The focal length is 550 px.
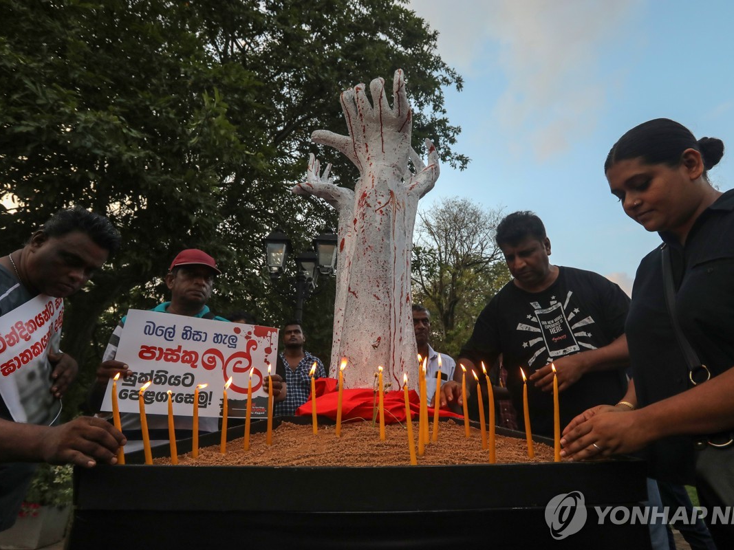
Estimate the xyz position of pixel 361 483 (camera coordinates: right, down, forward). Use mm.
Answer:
(-14, 535, 1398)

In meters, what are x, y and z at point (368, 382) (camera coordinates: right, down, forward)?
(0.01, 0.64, 3.24)

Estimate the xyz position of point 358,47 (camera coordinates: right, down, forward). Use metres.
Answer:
(-0.20, -5.70, 13.65)

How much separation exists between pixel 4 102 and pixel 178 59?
119 inches

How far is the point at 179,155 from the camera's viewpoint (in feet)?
28.3

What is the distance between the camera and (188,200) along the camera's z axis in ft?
27.4

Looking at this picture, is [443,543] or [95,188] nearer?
[443,543]

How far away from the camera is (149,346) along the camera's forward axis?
2.81 metres

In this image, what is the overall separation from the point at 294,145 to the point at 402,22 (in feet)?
14.6

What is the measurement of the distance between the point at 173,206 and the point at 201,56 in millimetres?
2946

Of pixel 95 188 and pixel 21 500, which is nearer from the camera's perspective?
pixel 21 500

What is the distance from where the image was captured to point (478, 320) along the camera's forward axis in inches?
126

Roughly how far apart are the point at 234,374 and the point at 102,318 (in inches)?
485

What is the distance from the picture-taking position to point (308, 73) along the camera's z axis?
12.6m

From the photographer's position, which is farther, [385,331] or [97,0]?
[97,0]

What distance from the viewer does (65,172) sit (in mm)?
7601

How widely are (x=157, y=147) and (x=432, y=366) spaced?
5.84m

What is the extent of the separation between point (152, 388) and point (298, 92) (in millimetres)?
12483

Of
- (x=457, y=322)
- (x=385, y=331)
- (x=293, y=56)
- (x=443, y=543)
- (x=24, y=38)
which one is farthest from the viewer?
(x=457, y=322)

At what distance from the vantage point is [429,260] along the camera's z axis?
17186mm

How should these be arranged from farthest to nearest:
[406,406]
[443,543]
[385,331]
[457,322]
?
1. [457,322]
2. [385,331]
3. [406,406]
4. [443,543]

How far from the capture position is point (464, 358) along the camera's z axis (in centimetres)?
319

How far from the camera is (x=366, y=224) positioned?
138 inches
